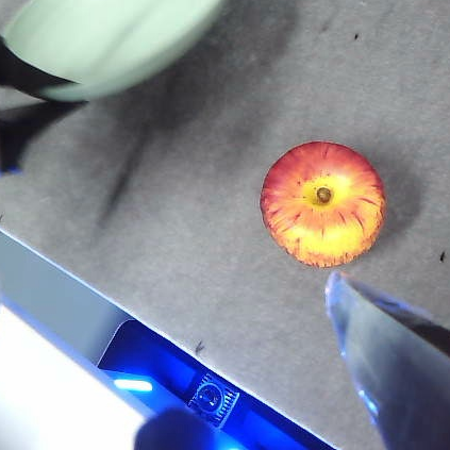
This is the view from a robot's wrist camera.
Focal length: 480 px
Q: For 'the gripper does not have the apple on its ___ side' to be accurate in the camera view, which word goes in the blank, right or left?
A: Left
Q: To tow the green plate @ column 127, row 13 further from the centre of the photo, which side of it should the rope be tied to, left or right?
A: Left
